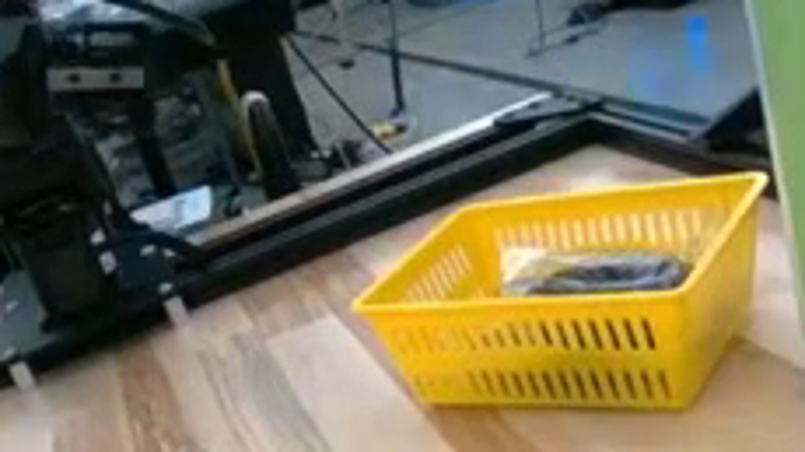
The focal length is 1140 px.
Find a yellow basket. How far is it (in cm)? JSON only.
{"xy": [614, 348], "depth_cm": 44.3}
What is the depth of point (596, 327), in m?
0.440
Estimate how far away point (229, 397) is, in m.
0.611
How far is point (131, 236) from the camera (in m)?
0.758
